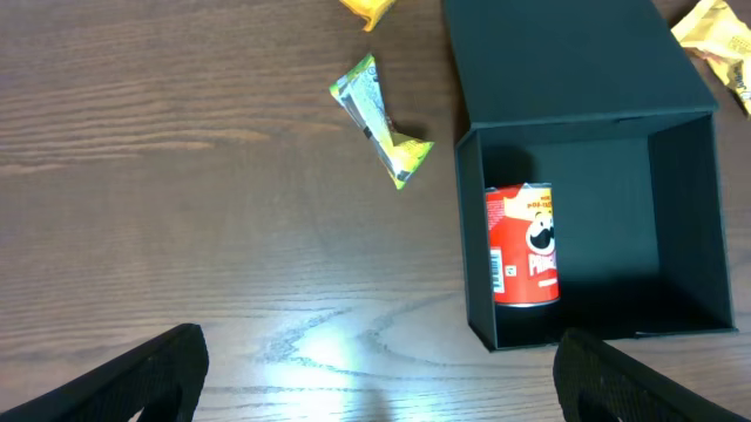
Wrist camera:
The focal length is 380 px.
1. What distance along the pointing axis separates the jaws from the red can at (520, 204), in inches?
About 8.5 inches along the axis.
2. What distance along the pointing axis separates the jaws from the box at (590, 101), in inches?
About 9.6 inches along the axis.
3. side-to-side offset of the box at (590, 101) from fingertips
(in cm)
Approximately 17.2 centimeters to the right.
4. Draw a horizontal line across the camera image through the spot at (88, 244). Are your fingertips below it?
Yes.
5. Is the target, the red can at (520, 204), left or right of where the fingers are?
Confirmed: right.
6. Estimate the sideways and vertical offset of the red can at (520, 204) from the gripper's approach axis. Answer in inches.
It's 4.7 inches to the right and 2.4 inches down.
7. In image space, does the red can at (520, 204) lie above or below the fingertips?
The red can at (520, 204) appears above the fingertips in the photo.
